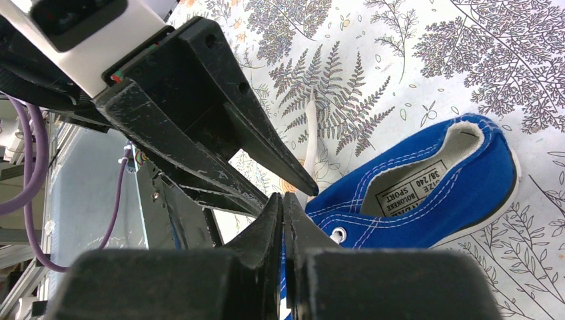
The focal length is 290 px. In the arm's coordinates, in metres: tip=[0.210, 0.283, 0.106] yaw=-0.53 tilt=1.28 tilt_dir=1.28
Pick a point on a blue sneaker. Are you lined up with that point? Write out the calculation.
Blue sneaker: at (434, 189)
Going straight down, the gripper lands at: (327, 209)
Error right in the image ≈ 0.065 m
Error up in the image ≈ 0.001 m
Image right, in the arm's axes = (cos(yaw), sin(yaw)) = (cos(-0.53), sin(-0.53)) = (0.863, -0.506)
Image up, in the arm's axes = (-sin(yaw), cos(yaw)) = (0.506, 0.863)
Move = error right * image right + error up * image up = 0.065 * (0.863, -0.506) + 0.001 * (0.506, 0.863) = (0.057, -0.032) m
New position = tip + move = (0.210, 0.283) + (0.057, -0.032) = (0.267, 0.251) m
Distance to move = sqrt(0.057^2 + (-0.032)^2) = 0.065 m
Lined up (within 0.02 m)? 0.065 >= 0.02, so no
